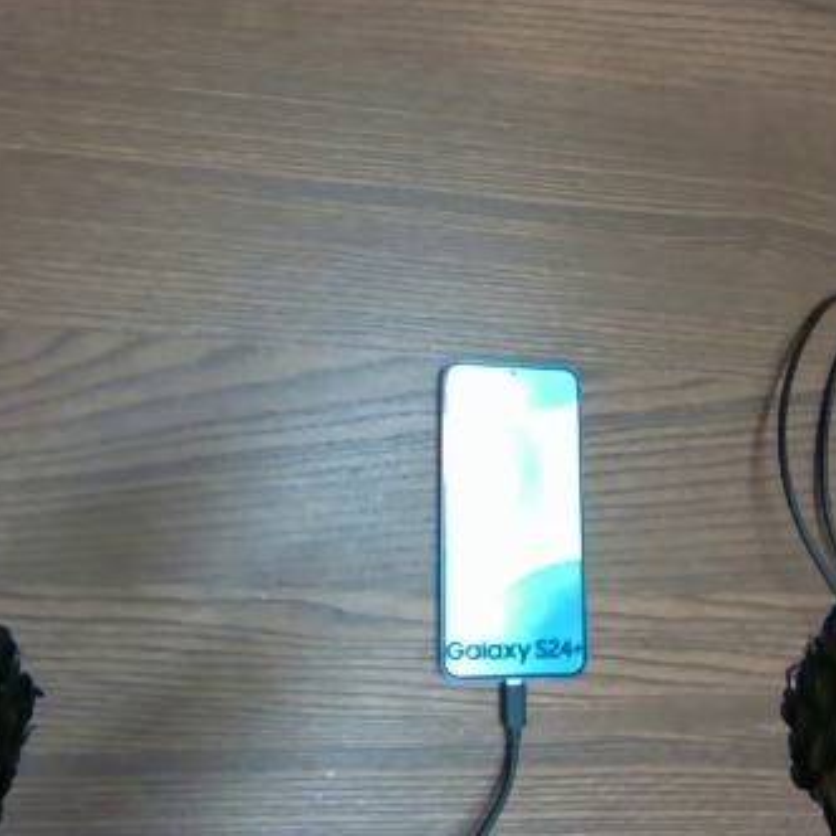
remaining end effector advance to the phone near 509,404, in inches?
12.1 in.
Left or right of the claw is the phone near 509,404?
Right, as far as I can tell.
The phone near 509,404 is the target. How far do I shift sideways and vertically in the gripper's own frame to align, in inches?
Shift 1.7 in to the right and 4.9 in down.
